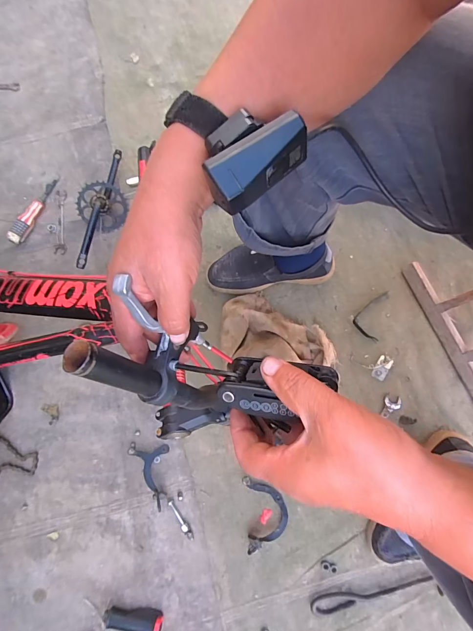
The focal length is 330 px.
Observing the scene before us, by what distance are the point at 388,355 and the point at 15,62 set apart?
1175 mm

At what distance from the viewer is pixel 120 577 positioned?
620 mm

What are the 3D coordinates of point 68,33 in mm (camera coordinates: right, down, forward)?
(-455, -763, 903)

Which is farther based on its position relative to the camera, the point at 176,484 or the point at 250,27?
the point at 176,484

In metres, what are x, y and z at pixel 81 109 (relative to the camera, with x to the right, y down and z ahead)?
(-0.398, -0.528, 0.854)

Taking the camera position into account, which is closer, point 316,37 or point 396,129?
point 316,37

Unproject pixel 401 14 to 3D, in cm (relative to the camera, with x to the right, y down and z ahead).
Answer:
(10.2, -18.6, 20.6)

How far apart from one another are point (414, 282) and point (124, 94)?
2.781ft

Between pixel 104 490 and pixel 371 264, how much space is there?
2.352 ft

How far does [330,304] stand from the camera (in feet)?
2.331

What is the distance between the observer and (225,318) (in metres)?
0.678

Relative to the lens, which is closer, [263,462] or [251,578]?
[263,462]

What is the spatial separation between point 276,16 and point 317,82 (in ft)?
0.148

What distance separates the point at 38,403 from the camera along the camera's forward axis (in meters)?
0.691

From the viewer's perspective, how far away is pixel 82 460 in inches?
26.15

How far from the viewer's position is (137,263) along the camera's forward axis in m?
0.232

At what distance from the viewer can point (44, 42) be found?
2.947ft

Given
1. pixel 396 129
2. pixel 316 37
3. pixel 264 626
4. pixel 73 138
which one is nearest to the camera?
pixel 316 37

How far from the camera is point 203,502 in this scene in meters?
0.646

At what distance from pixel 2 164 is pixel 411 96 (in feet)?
3.042

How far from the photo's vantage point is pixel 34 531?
635 mm

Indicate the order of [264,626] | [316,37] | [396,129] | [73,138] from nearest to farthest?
[316,37], [396,129], [264,626], [73,138]

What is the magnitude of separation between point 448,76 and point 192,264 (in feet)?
0.836
